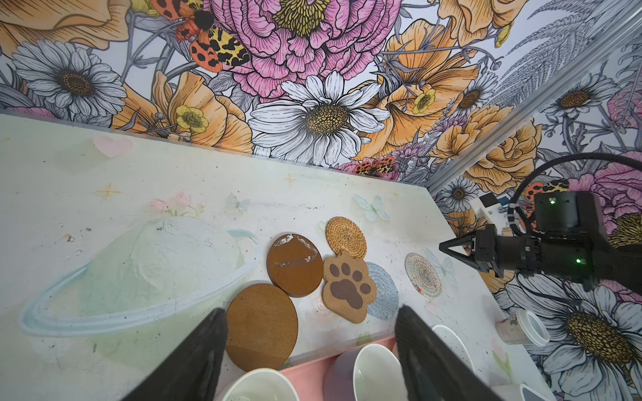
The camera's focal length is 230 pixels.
the small brown disc located at <295, 262> aperture needed = 0.11 meters
the tan paw-shaped coaster located at <348, 294> real width = 0.11 meters
viewer distance to the small brown disc located at <295, 262> = 0.41 meters
